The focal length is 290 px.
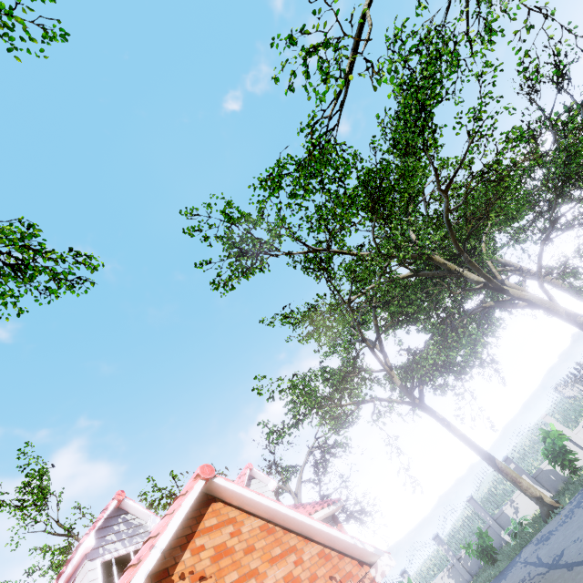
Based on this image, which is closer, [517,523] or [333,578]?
[333,578]

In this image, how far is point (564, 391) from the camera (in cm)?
3453

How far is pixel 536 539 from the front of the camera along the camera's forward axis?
43.5ft

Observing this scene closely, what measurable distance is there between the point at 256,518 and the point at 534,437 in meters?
44.7

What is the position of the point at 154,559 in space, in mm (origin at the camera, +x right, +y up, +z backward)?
(-1741, -3406, -3701)

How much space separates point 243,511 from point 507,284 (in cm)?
2030

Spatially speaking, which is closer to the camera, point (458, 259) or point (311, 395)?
point (311, 395)

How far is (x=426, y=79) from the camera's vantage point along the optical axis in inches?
419

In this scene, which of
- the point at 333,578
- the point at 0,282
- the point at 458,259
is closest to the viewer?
the point at 333,578

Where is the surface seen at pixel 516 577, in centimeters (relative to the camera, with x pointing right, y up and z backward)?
(928, -1175, -1199)

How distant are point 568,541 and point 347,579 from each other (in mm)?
10882

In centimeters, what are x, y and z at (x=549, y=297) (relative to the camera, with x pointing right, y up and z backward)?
(1523, -35, -1719)

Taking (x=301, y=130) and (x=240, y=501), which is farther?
(x=301, y=130)

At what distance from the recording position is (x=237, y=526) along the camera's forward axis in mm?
5031

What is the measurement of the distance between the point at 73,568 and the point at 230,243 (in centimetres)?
1225

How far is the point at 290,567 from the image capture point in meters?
4.96

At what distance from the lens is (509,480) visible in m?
15.2

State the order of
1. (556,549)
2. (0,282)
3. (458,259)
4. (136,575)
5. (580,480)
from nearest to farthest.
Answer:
1. (136,575)
2. (0,282)
3. (556,549)
4. (580,480)
5. (458,259)

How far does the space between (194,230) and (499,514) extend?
75.6ft

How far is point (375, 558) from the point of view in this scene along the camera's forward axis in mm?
5945

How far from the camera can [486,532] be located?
49.2 ft

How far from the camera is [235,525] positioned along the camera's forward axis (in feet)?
16.5

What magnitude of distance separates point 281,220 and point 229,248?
4.55 meters
